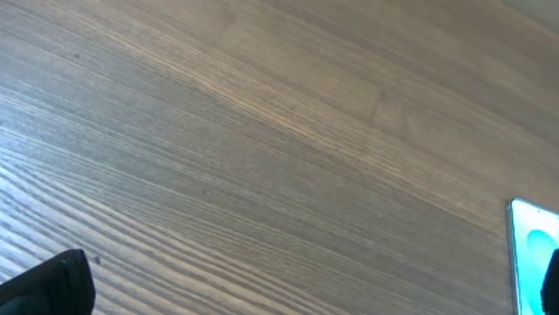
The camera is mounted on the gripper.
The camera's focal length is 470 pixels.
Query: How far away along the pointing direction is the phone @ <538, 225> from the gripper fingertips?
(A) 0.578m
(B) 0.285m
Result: B
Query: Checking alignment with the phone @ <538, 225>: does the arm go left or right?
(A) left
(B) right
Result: B
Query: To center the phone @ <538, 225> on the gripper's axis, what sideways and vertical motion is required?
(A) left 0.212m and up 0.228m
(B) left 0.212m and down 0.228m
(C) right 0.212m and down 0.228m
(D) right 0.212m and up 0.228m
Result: C
